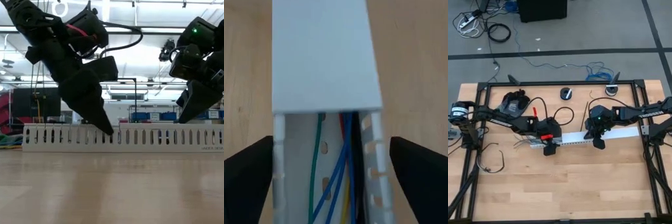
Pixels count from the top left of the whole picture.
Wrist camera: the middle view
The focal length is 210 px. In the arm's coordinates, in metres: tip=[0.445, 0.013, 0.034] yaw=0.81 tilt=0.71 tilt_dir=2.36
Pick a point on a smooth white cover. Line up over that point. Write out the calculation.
Smooth white cover: pixel (324, 53)
Going straight down, the gripper lands at: (332, 151)
Offset right in the image ≈ -0.007 m
Offset up in the image ≈ 0.038 m
Image right, in the arm's axes = (cos(yaw), sin(yaw)) = (cos(0.81), sin(0.81)) = (0.689, 0.724)
Image up, in the arm's axes = (-sin(yaw), cos(yaw)) = (-0.724, 0.689)
Move = offset right · image right + offset up · image up = -0.007 · (0.689, 0.724) + 0.038 · (-0.724, 0.689) = (-0.032, 0.021) m
Goal = tip + move = (0.445, 0.013) + (-0.032, 0.021) = (0.413, 0.034) m
Length of the move = √((-0.032)² + 0.021²) = 0.038 m
Already lined up (within 0.02 m)? 0.038 ≥ 0.02, so no
